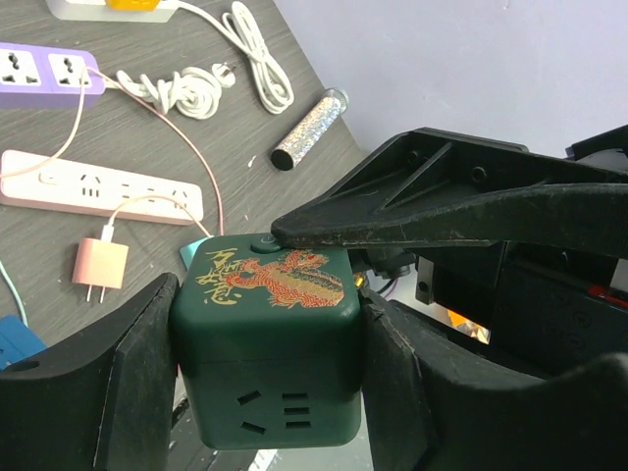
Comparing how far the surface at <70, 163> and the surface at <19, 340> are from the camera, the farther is the surface at <70, 163>.
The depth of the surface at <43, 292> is 36 cm.
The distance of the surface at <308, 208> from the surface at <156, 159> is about 38 cm.
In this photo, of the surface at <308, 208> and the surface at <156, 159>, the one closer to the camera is the surface at <308, 208>.
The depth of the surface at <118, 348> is 8 cm.
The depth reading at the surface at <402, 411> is 9 cm.
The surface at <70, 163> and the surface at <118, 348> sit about 37 cm from each other.
